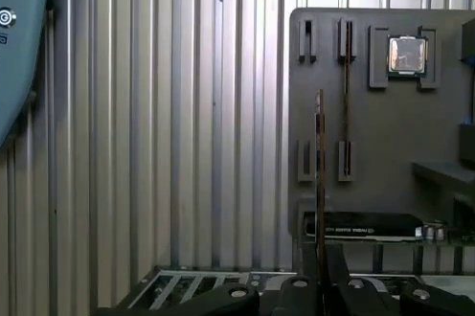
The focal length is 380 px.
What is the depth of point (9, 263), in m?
0.364
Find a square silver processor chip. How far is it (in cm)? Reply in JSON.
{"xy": [405, 49], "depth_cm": 33.7}
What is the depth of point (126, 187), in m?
0.361
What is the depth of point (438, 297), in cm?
10.2
